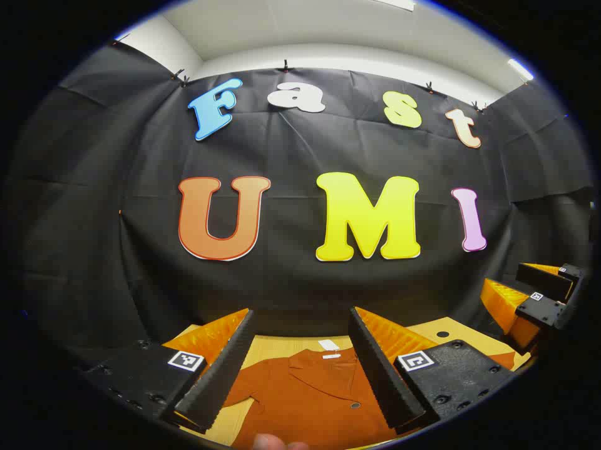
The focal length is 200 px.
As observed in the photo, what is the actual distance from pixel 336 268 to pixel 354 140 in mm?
527

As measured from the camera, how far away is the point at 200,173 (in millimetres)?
667

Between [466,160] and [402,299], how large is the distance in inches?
31.05

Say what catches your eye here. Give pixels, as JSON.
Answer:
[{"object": "shirt", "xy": [308, 393]}]

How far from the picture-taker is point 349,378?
347 millimetres

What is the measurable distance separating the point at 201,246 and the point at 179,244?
0.322 feet

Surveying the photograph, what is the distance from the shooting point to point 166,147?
0.67 metres

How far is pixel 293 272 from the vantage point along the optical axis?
618 millimetres

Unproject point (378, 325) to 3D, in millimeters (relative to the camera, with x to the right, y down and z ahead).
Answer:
(51, 75, 109)

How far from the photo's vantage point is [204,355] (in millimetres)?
70

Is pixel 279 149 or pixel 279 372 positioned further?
pixel 279 149

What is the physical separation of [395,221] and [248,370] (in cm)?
69.3

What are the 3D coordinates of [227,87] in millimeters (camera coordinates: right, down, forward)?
(-369, -774, 721)

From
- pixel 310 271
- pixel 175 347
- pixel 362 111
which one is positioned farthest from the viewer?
pixel 362 111

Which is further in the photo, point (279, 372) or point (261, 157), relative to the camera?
point (261, 157)

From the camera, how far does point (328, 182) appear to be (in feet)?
2.10

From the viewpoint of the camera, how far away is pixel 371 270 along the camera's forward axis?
0.61 meters

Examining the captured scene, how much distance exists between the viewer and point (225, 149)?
682mm
